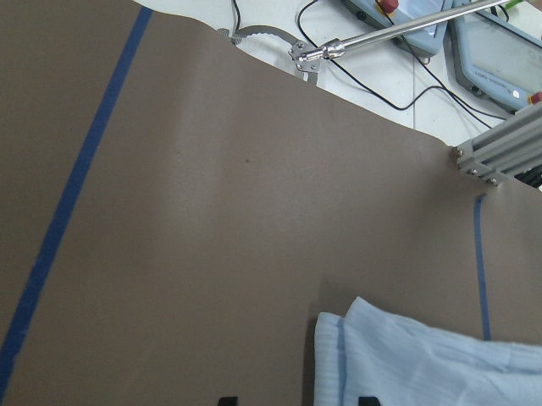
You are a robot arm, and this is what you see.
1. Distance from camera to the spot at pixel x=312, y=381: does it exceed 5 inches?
Yep.
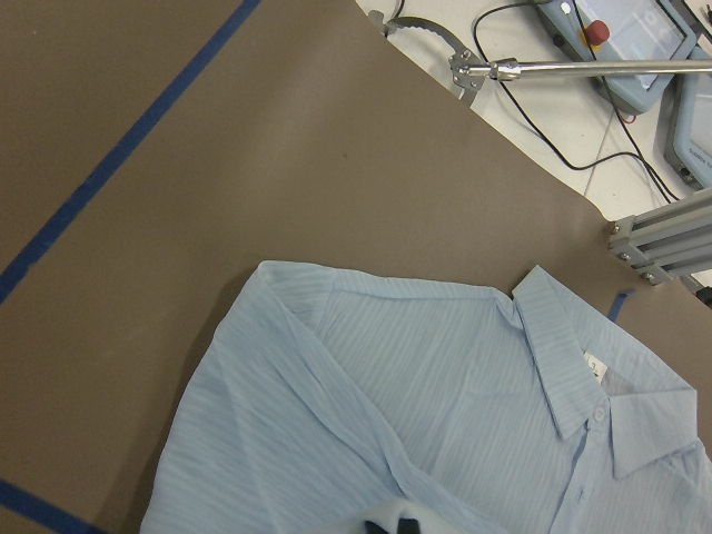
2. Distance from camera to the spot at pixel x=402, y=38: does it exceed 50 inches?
Nope.
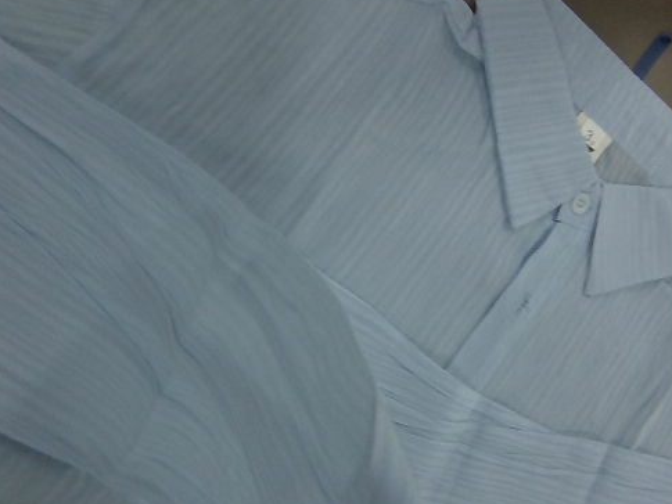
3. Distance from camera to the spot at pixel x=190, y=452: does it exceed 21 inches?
Nope.
